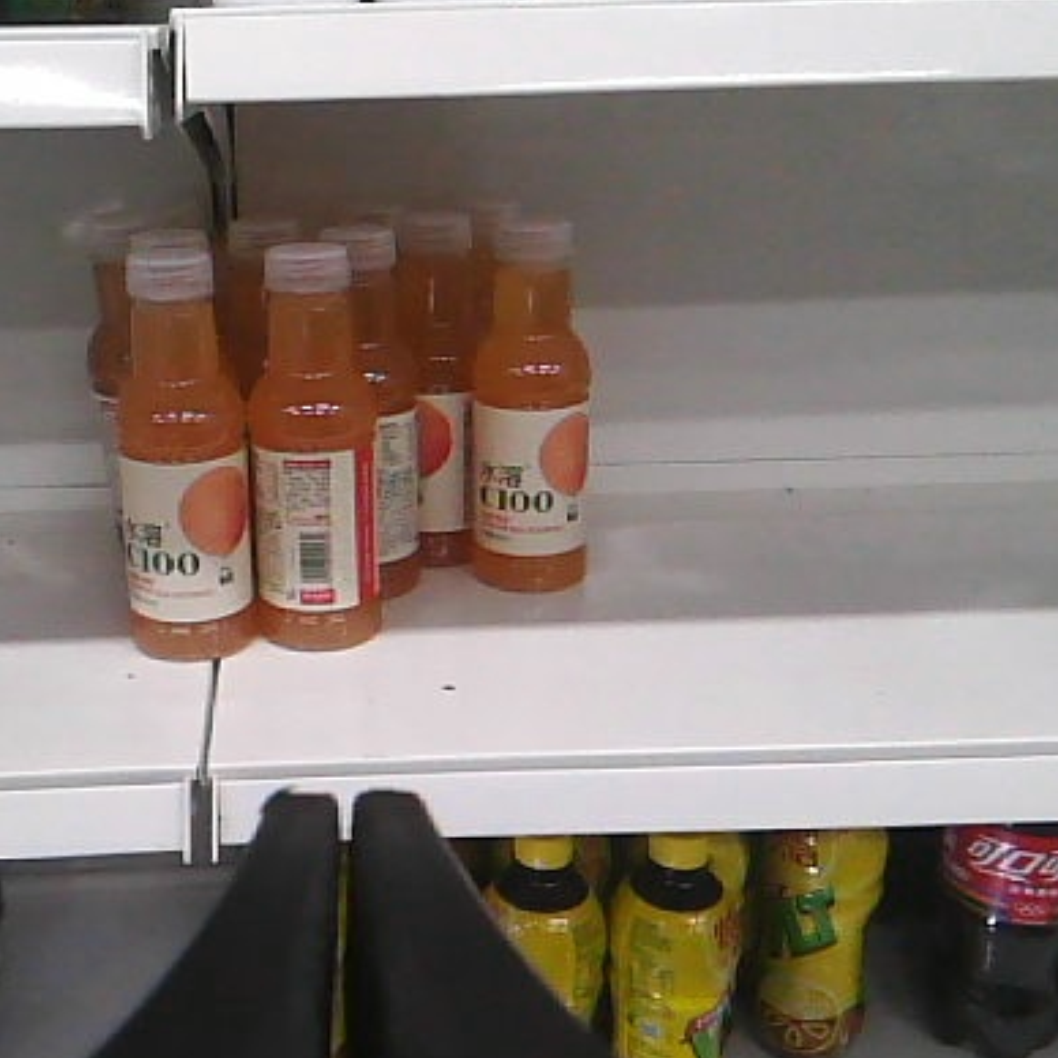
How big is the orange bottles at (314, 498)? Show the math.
Actual size: about 19.9 cm
Endpoints: (304, 240), (321, 649)
Size in pixels = sqrt((321 - 304)^2 + (649 - 240)^2) = 409 px
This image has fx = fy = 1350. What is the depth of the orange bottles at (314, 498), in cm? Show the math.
Distance = focal length * actual size / size in pixels = 1350 * 19.9 / 409 = 65.7 cm
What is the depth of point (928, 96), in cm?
80.7
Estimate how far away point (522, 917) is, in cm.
68.9
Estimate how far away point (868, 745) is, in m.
0.579
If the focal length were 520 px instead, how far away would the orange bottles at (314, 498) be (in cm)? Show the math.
Distance = focal length * actual size / size in pixels = 520 * 19.9 / 409 = 25.3 cm
